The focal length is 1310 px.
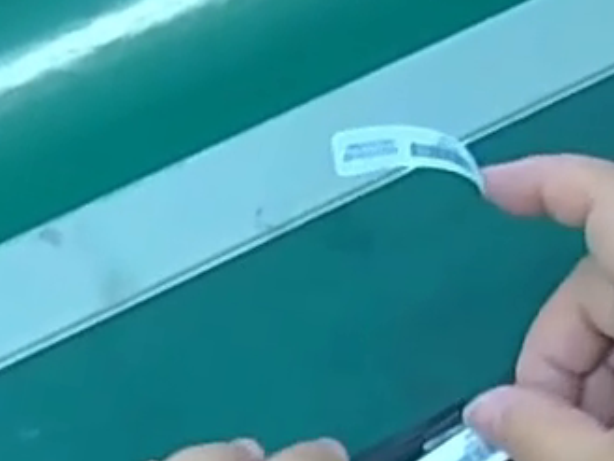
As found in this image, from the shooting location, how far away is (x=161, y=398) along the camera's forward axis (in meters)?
0.425

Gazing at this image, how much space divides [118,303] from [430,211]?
0.105m

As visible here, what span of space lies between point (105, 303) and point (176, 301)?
0.074 ft

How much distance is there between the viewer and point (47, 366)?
1.392 feet

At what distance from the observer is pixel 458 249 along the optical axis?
42.3cm

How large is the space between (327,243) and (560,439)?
13.4 cm

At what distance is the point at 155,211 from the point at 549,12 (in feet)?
0.503

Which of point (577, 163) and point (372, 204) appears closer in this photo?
point (577, 163)

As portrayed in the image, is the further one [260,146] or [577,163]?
[260,146]

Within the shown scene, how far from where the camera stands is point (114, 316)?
0.430 meters

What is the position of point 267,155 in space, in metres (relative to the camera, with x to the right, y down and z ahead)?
(-0.013, -0.025, 0.448)

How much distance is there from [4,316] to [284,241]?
9.2 centimetres

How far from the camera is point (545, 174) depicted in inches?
12.68

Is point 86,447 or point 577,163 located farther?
point 86,447

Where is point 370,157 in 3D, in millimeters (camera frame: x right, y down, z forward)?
(17, -20, 357)

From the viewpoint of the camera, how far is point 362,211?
0.433m

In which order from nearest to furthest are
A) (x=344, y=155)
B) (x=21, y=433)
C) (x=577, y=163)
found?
(x=577, y=163), (x=344, y=155), (x=21, y=433)

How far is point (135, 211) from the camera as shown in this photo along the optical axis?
44.3 cm

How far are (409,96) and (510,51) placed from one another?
3.9 centimetres

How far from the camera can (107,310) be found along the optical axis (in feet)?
1.412

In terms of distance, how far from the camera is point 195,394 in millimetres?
425

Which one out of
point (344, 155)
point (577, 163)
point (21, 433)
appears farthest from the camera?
point (21, 433)

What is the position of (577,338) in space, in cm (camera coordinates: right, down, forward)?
(7.1, 2.8, 34.0)
